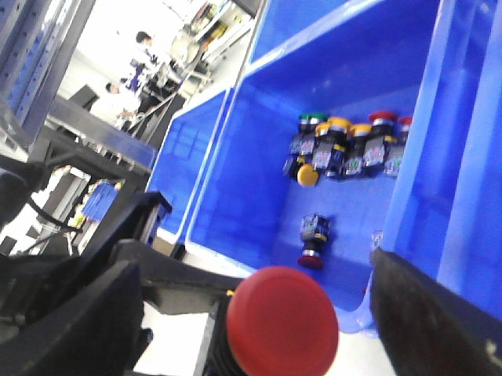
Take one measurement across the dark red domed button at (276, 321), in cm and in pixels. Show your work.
Real size: about 3.5 cm
Opposite edges: (227, 321), (336, 321)
Size in the image = 336 - 227 = 109 px
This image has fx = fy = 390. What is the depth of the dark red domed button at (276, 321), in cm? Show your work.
Distance from the camera = focal length * real size / size in the image = 390 * 3.5 / 109 = 12.5 cm
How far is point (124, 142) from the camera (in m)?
1.107
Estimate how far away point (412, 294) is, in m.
0.090
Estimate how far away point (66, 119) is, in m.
1.036
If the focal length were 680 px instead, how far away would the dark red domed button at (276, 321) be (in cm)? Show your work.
Distance from the camera = focal length * real size / size in the image = 680 * 3.5 / 109 = 21.8 cm
